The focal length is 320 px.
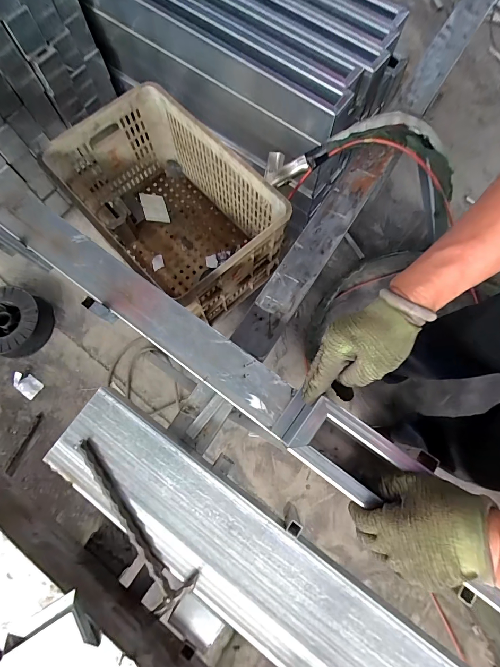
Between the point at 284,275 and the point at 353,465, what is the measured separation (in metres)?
0.37

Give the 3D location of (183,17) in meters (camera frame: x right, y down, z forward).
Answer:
(-0.168, -0.796, 0.804)

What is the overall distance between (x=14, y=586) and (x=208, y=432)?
1.083 ft

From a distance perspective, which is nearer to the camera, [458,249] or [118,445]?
[458,249]

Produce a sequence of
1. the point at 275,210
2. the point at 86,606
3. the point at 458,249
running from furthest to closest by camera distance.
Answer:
1. the point at 275,210
2. the point at 86,606
3. the point at 458,249

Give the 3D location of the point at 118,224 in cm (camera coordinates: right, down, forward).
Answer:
(-36.0, -29.8, 87.4)

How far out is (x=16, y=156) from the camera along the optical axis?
103.7 centimetres

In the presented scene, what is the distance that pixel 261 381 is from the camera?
0.51m

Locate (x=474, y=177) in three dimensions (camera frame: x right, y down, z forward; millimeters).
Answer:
(1013, -705, 1443)

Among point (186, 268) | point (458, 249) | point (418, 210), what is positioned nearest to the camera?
point (458, 249)

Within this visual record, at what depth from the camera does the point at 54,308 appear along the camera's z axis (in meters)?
1.28

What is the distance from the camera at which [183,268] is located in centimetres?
96.4

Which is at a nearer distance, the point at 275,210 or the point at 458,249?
the point at 458,249

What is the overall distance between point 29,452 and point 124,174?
3.297ft

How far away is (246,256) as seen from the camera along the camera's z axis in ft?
2.33

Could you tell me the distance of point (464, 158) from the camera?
1.43 meters

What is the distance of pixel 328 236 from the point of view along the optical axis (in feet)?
2.23

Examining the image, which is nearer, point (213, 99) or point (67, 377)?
point (213, 99)

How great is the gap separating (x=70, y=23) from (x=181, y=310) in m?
1.04

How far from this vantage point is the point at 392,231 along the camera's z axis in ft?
4.62

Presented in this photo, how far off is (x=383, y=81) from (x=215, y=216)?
0.60 meters

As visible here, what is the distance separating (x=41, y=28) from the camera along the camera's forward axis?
2.876ft

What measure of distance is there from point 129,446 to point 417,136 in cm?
86.6
